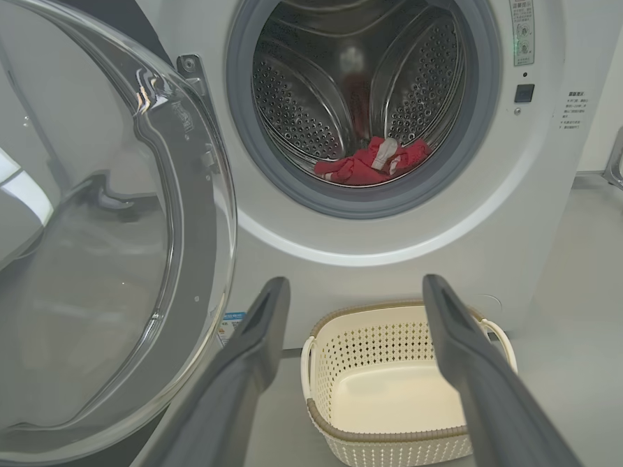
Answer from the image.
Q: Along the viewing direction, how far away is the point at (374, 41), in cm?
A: 61.2 cm.
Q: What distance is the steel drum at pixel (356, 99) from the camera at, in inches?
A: 27.3 in.
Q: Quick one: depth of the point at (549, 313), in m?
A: 0.638 m.
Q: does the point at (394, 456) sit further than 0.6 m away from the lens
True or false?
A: False.
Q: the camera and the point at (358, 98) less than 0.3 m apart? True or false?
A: False.
